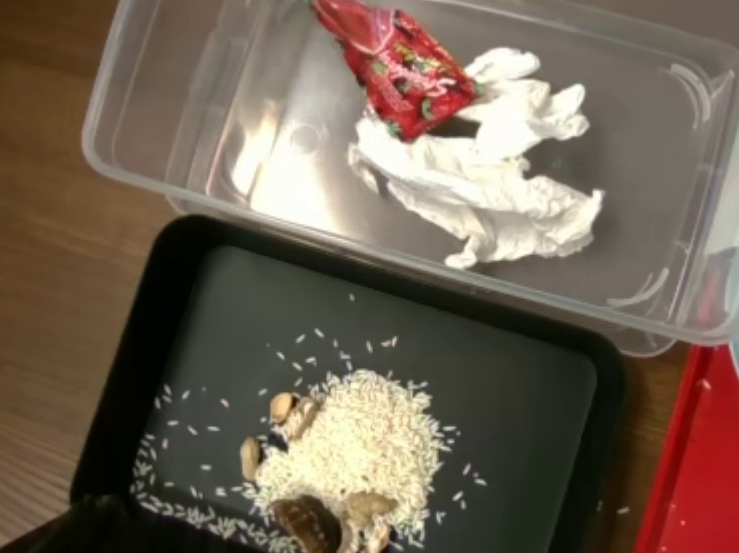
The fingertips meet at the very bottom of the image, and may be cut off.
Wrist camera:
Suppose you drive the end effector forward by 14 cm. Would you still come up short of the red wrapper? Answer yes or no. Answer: Yes.
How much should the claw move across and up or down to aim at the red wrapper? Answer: 1.9 cm to the left / 1.9 cm up.
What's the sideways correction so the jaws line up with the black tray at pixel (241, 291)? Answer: 12.8 cm to the left.
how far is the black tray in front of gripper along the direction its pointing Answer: 28.4 cm.
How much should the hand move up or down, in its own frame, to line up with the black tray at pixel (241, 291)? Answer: 9.6 cm down.
